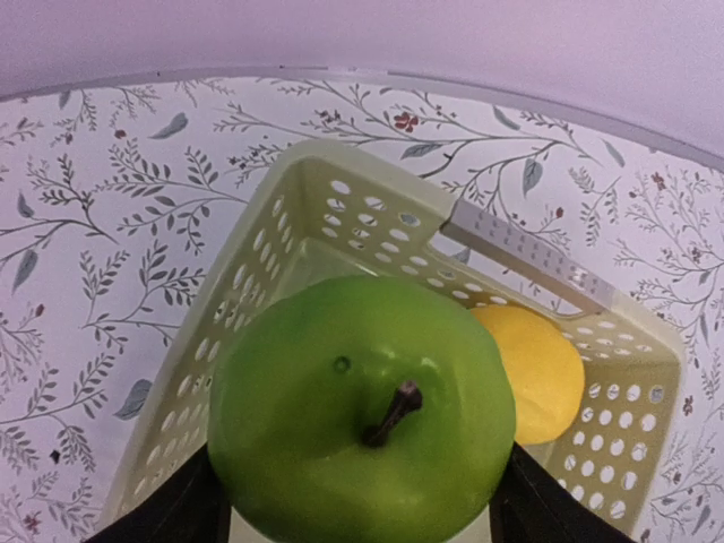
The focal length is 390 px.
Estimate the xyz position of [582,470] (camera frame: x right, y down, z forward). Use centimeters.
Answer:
(12.3, 11.2, 16.8)

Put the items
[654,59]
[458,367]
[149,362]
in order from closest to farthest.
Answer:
1. [458,367]
2. [149,362]
3. [654,59]

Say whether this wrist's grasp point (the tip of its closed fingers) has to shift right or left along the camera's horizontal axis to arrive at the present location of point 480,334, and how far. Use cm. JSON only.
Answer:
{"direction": "right", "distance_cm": 2.7}

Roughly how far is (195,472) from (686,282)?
0.36 meters

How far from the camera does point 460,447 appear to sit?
0.07 meters

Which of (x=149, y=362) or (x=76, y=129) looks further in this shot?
(x=76, y=129)

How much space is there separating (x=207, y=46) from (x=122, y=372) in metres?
0.21

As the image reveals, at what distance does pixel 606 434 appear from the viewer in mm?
164

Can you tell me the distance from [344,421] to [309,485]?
1.6cm

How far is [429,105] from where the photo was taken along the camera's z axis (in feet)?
0.81

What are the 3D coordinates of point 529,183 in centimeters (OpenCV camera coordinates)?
(11.7, -5.6, 24.1)

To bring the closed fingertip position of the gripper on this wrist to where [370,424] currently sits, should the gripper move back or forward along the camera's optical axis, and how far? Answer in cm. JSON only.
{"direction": "back", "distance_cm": 2.4}

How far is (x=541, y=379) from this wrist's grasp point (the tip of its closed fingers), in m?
0.10

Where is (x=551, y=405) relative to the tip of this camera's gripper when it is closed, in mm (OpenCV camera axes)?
(85, 9, 54)

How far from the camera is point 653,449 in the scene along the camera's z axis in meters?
0.13

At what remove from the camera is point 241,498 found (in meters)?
0.07

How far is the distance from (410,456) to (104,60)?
31.0 centimetres

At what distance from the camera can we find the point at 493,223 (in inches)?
5.37

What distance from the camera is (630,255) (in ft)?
0.79

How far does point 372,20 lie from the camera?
0.21 meters

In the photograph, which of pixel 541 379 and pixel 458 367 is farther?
pixel 541 379

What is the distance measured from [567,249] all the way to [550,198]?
0.122 ft

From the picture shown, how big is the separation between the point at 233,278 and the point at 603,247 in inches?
9.66

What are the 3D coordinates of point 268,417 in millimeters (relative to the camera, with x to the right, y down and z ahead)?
(-17, 29, 70)

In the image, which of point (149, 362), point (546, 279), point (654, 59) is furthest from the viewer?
point (654, 59)

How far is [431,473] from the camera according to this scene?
0.07 meters

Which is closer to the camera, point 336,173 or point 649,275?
point 336,173
